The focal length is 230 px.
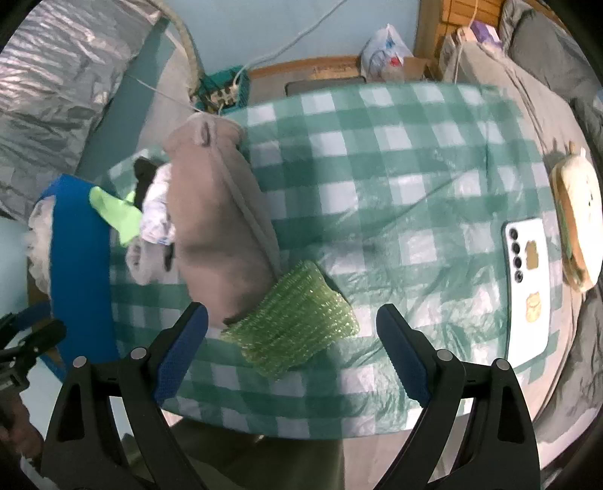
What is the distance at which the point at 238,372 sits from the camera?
214mm

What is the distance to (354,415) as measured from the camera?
0.594 feet

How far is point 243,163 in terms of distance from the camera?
214 mm

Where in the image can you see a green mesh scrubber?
[294, 320]

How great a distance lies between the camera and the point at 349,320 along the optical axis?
18.7cm

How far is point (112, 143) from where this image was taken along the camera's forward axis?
0.568 m

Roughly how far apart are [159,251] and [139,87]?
890mm

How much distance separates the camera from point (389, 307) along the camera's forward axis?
0.327 feet

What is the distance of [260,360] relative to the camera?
192 mm

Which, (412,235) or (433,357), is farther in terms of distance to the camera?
(412,235)

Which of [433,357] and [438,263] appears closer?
[433,357]

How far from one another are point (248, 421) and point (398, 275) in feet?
0.738

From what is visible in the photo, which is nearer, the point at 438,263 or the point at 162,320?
the point at 438,263

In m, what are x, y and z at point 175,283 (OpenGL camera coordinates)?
(-0.135, -0.046, -0.244)

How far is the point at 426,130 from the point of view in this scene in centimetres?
19.7

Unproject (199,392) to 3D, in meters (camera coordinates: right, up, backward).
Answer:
(-0.110, -0.179, -0.221)

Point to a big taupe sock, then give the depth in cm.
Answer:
(222,225), 20.1 cm

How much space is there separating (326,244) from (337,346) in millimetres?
95

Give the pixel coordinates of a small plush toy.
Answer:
(576, 222)

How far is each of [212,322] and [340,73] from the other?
1308 millimetres

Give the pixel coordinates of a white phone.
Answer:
(528, 286)
